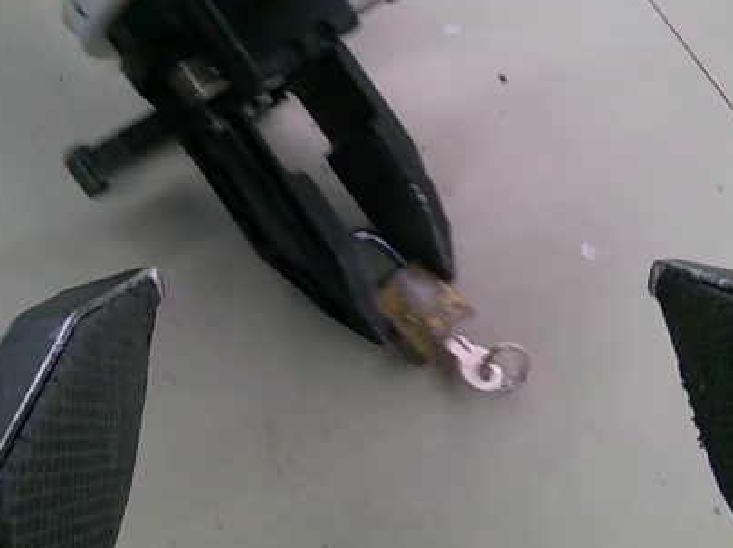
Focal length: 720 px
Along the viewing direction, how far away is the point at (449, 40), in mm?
I'd say 256 mm.
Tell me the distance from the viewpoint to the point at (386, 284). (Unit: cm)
Estimated at 19.7 cm.
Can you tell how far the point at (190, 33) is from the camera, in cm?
Its depth is about 15.5 cm.
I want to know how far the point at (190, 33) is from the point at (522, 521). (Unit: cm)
approx 14.6 cm
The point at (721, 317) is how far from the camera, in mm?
That's 86 mm.
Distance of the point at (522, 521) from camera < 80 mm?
No
